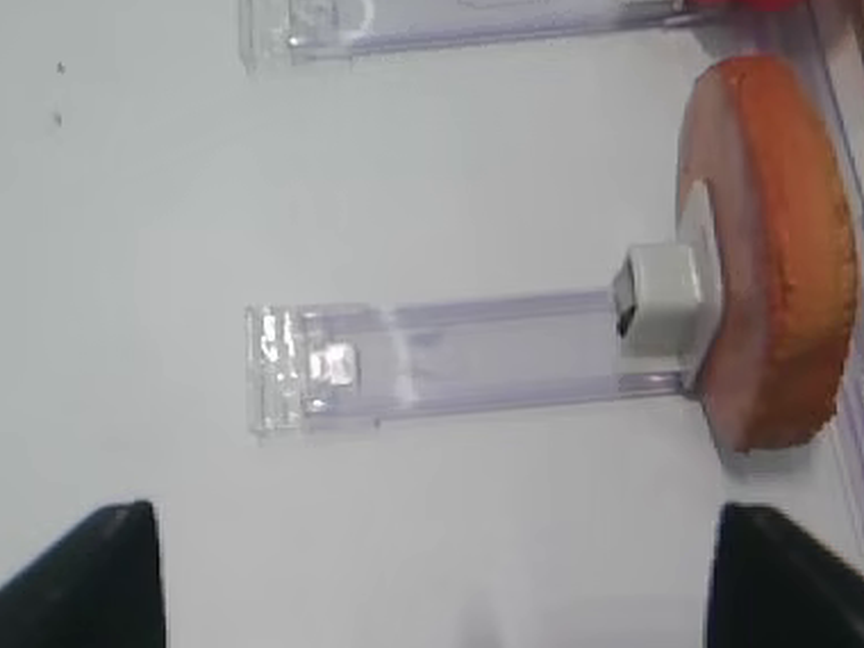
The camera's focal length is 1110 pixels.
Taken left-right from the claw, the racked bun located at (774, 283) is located seven centimetres right.
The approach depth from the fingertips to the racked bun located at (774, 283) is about twelve centimetres.
